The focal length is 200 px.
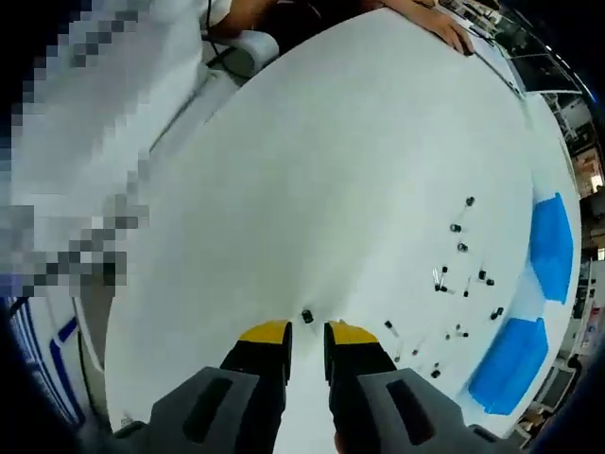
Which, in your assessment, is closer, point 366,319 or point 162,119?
point 366,319

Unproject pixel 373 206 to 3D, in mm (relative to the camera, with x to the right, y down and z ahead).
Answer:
(50, -16, 142)

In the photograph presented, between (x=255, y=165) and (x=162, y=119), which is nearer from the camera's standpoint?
(x=255, y=165)

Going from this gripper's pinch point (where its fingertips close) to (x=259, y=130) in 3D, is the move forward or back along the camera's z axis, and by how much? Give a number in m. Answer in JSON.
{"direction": "forward", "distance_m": 0.020}

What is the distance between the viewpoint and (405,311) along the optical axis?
133mm

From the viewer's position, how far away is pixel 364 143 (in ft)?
0.486

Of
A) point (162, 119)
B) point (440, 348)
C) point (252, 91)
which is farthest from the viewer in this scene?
point (162, 119)

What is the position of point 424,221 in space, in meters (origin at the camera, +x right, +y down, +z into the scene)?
(0.095, -0.006, 0.141)

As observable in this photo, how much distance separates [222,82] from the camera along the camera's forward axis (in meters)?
0.288

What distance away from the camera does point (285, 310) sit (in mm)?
132

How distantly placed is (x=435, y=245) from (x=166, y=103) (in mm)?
356

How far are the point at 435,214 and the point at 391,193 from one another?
0.146 ft

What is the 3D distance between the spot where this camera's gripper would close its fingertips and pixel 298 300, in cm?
1.9

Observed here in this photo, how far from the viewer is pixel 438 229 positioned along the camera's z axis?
0.462ft

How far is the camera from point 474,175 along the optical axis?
14.9 centimetres

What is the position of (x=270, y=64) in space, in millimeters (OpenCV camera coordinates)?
(-39, -177, 160)

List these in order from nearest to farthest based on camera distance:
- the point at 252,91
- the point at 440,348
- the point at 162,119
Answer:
1. the point at 440,348
2. the point at 252,91
3. the point at 162,119

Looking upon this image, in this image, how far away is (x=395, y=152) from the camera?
0.485 ft

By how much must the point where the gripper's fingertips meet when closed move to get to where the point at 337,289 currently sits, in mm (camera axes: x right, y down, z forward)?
(10, -13, 7)

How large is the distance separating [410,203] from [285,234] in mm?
100

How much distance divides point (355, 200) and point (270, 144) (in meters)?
0.079

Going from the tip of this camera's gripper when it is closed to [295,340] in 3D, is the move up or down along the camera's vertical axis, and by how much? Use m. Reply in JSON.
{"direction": "down", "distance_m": 0.027}

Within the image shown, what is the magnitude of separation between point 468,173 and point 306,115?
6.68 inches

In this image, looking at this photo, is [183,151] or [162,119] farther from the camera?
[162,119]

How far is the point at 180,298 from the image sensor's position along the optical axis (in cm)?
13.1

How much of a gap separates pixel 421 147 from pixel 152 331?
302 millimetres

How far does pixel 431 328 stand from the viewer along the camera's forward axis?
0.429 ft
